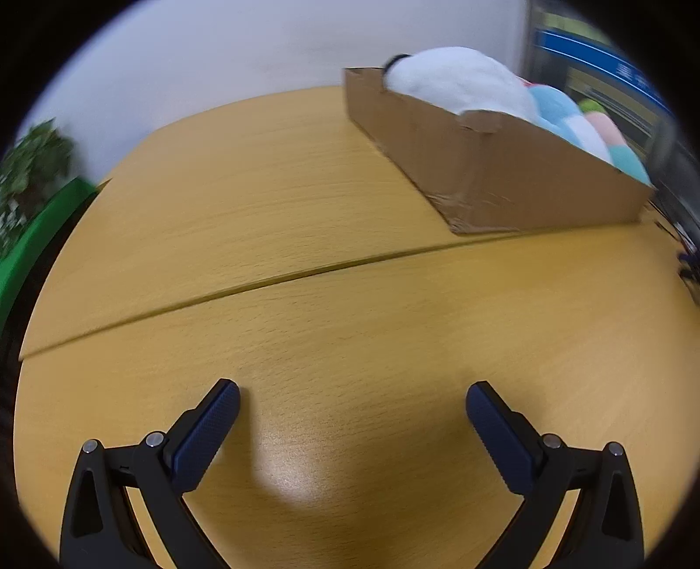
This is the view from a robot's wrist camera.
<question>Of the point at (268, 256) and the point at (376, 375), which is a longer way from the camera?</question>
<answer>point at (268, 256)</answer>
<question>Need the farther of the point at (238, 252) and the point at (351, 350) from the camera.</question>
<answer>point at (238, 252)</answer>
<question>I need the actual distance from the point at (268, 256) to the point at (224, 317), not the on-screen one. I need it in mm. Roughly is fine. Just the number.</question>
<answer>49</answer>
